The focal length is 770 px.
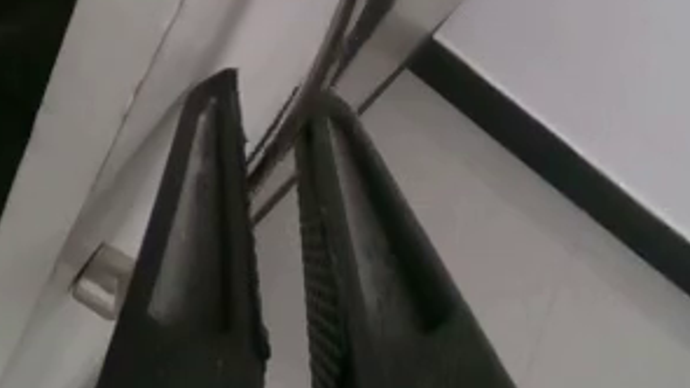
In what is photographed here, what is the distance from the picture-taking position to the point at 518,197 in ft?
3.862

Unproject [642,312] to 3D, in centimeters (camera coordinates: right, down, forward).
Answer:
(40.3, 16.1, 116.2)

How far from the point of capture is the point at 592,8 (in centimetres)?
110.1

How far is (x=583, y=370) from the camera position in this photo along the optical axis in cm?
103.1

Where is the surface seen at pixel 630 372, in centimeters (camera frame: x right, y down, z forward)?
(35.4, 22.5, 106.5)

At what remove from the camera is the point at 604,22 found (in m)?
1.105

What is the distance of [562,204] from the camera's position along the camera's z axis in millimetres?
1209

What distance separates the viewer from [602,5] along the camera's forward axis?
1095 millimetres

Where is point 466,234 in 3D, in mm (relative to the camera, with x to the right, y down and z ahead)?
(157, 54, 1088)

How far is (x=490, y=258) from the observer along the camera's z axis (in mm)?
1086

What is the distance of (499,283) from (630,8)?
41.2cm

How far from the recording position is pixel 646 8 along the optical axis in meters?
1.079

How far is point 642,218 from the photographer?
1.210 meters

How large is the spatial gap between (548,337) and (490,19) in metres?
0.455
